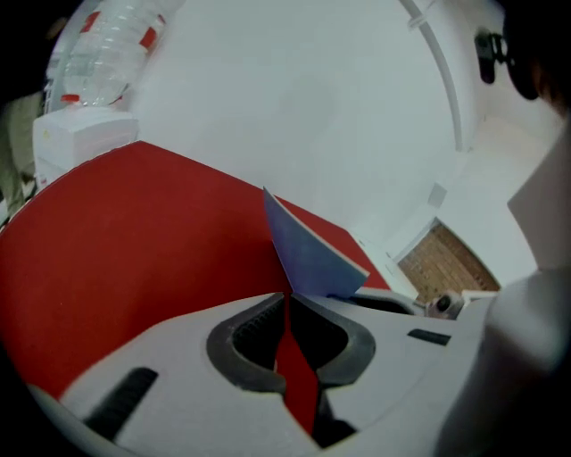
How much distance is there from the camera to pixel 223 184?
0.413 metres

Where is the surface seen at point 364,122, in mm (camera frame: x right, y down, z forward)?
(351, -470, 462)

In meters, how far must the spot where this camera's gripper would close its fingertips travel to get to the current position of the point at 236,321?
0.060

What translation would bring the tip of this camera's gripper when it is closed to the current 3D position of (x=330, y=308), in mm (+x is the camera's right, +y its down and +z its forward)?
(20, -4, -36)

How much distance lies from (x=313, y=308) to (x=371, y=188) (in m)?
0.855

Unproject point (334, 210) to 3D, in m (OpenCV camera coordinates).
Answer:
(0.278, -0.101, 0.747)

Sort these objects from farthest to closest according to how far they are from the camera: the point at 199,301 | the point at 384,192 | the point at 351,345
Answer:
the point at 384,192, the point at 199,301, the point at 351,345

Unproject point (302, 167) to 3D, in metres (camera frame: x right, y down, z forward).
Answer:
(0.073, -0.259, 0.548)

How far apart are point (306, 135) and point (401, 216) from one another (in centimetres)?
111.8

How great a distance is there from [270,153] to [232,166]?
0.157 metres

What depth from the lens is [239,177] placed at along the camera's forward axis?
51.0 cm

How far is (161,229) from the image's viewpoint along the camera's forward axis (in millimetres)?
181

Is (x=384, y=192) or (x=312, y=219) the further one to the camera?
(x=384, y=192)

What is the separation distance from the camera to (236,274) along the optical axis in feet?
0.693

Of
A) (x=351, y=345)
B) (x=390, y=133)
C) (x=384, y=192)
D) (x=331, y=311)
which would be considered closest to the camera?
(x=351, y=345)

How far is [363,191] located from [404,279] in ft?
3.014

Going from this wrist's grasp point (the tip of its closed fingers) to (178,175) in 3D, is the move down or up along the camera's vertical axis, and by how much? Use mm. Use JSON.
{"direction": "up", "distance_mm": 201}

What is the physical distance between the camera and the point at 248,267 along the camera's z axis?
23.6cm

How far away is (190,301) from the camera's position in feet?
0.457

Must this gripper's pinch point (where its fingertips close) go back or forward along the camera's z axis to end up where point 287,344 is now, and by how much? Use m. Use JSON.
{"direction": "forward", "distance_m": 0.052}

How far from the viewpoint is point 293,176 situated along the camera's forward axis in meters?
0.564

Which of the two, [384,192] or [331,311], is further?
[384,192]

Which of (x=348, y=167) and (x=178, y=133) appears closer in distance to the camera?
(x=178, y=133)

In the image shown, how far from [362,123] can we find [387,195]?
1.761 feet

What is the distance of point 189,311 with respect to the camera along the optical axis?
129 millimetres

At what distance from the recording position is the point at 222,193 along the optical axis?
0.370 m

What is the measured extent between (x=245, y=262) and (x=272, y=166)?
41.9 cm
